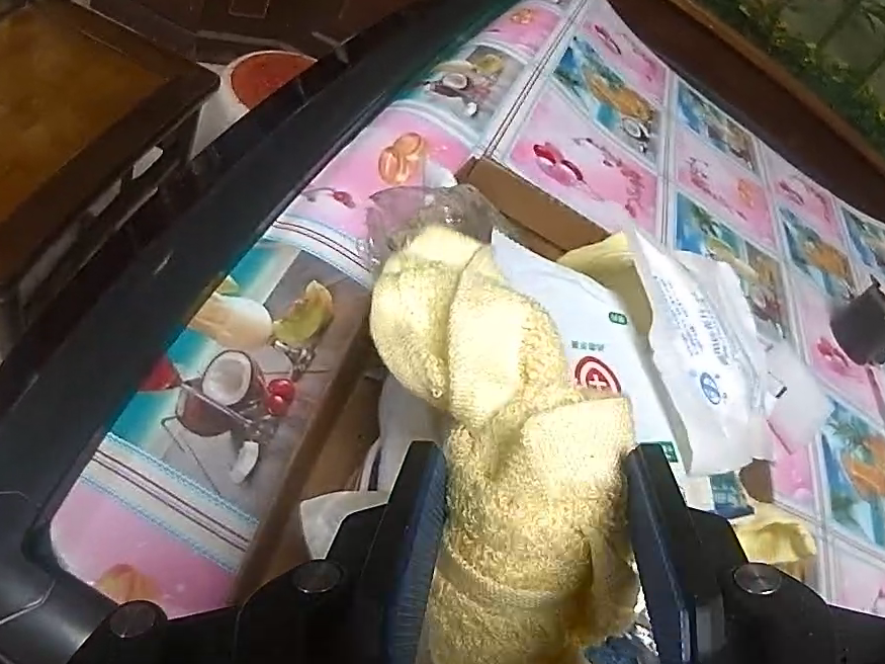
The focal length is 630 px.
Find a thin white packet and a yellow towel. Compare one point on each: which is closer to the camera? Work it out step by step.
Thin white packet: at (705, 343), depth ≈ 24.5 cm
Yellow towel: at (531, 581), depth ≈ 11.4 cm
Comparison: 11.4 < 24.5
Answer: yellow towel
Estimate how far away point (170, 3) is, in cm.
124.7
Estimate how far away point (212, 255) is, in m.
0.25
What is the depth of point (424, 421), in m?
0.18
